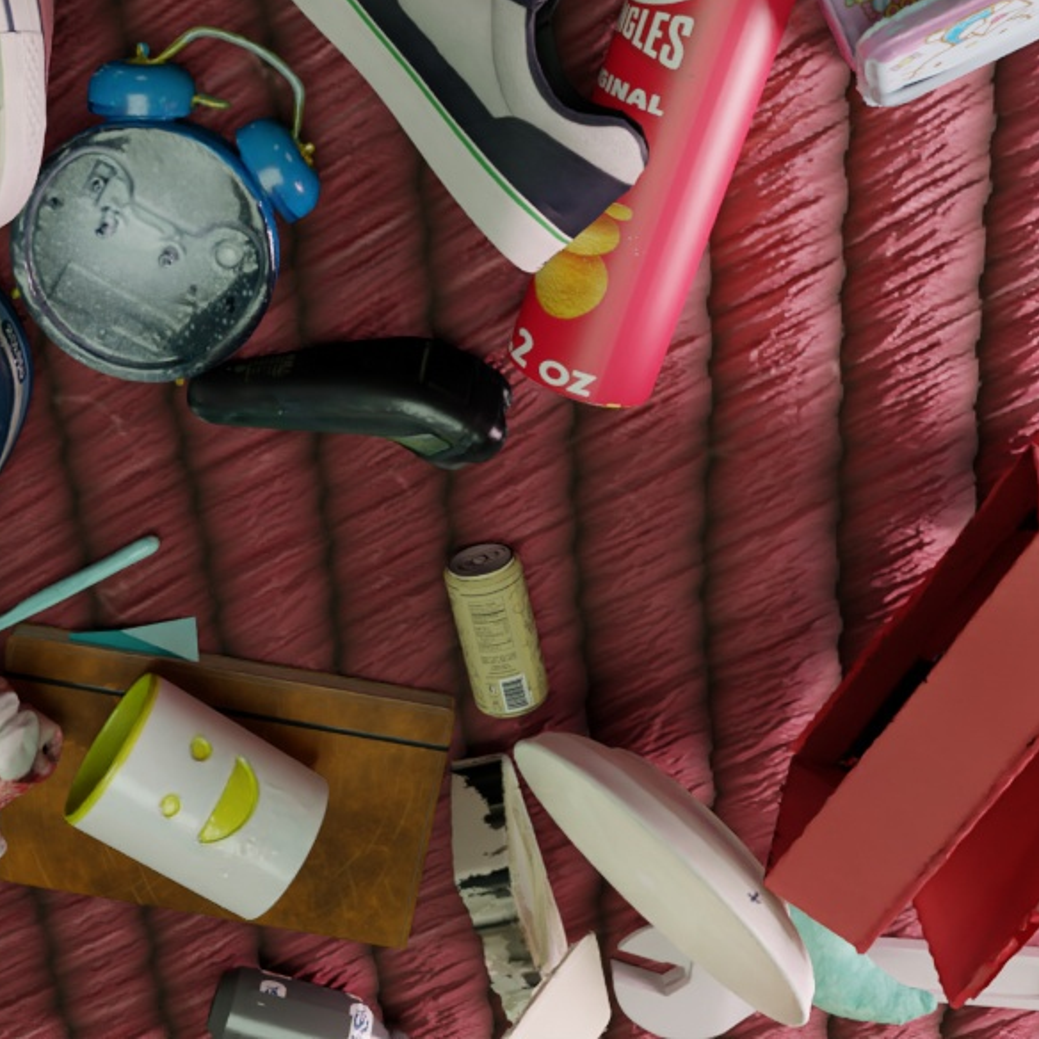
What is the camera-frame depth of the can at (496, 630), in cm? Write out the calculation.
Edge pixels: (476, 545), (518, 717)
True size across the line of sight ≈ 8.8 cm
Size in the image = √((518 − 476)² + (717 − 545)²) = 177 px
Focal length ≈ 1630 px
Distance from the camera = focal length × true size ÷ size in the image = 1630 × 8.8 ÷ 177 = 81.0 cm
